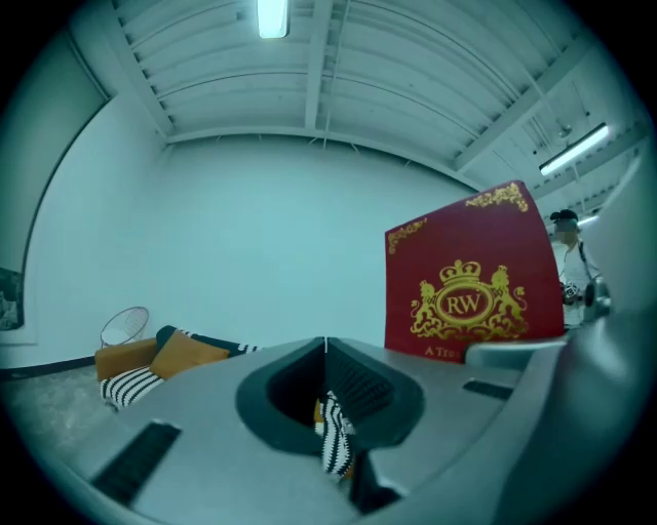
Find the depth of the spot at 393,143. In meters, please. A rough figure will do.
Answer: 1.4
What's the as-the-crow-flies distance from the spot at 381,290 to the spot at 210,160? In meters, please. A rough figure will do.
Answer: 2.1
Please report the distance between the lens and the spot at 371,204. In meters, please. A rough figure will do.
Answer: 1.4
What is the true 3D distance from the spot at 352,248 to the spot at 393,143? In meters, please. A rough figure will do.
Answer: 1.4
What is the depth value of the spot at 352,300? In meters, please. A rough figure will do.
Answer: 1.2
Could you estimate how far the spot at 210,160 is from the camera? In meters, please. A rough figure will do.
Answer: 1.2
